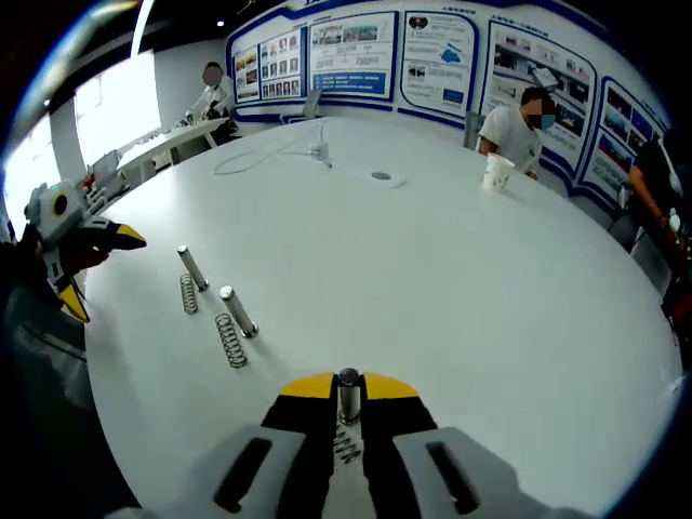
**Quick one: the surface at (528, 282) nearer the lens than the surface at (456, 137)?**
yes

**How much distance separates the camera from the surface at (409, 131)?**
82.8 centimetres from the camera.

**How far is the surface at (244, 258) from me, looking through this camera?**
The depth is 25.5 centimetres.

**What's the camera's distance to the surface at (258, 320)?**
Roughly 19.8 centimetres from the viewpoint.

